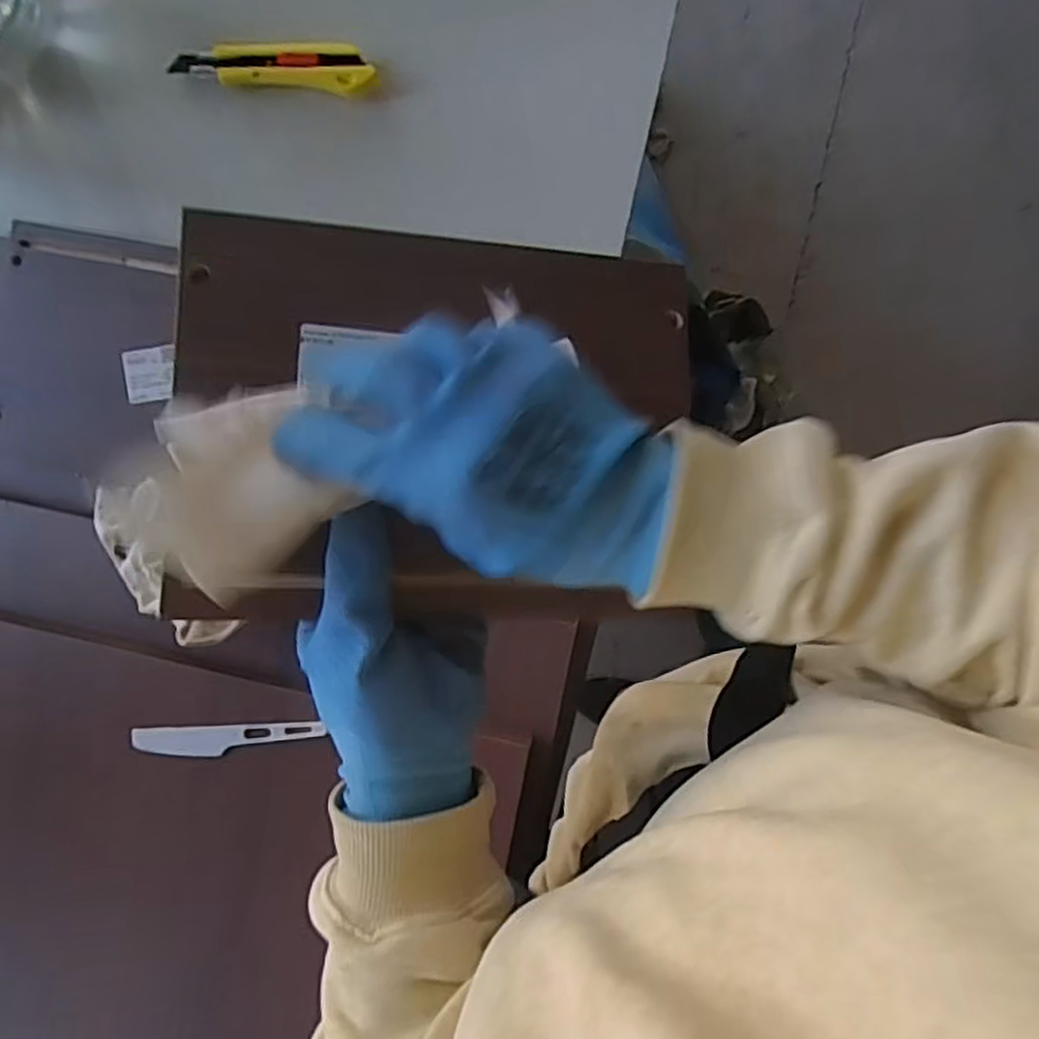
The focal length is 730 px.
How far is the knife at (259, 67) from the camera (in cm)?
57.2
